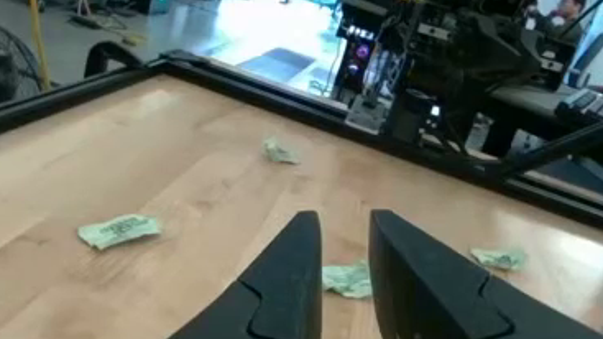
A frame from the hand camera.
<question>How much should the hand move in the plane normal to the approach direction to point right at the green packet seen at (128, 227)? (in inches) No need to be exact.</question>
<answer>Shift 5in to the left and 6in down.</answer>
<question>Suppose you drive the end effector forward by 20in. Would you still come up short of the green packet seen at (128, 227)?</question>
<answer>No.</answer>
